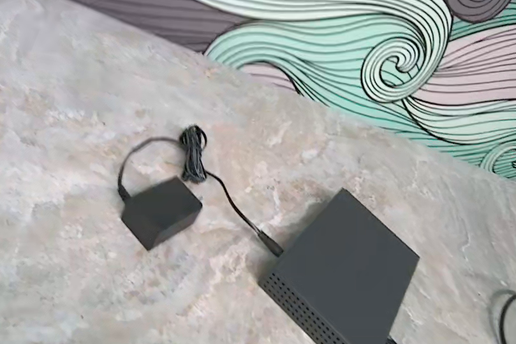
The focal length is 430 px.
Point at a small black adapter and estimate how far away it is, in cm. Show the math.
Location: (159, 212)
Edges: (129, 228), (191, 191)
Apparent size = √((191 − 129)² + (228 − 191)²) = 72 px
Real size ≈ 5.4 cm
Depth = focal length × real size ÷ apparent size = 430 × 5.4 ÷ 72 = 32.2 cm
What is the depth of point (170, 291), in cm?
30.7
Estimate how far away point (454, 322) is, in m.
0.440
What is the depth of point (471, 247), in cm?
55.9
